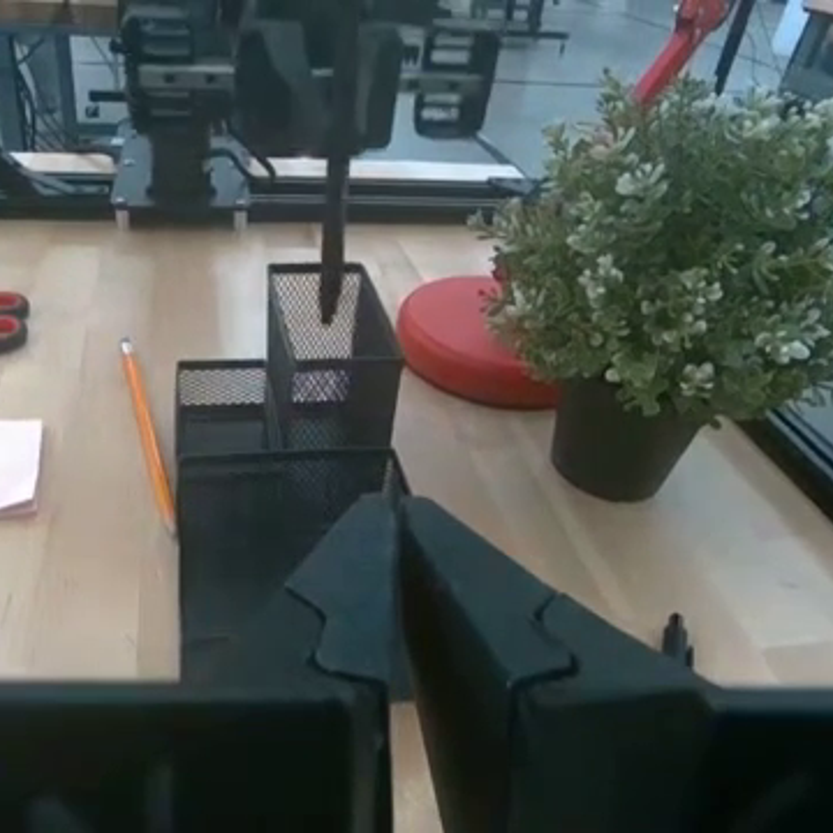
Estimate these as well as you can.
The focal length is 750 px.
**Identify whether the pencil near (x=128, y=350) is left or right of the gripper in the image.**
Left.

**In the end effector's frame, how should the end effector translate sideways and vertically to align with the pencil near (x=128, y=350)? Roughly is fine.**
14 cm to the left / 8 cm down.

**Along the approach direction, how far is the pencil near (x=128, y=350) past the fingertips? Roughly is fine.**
About 39 cm.

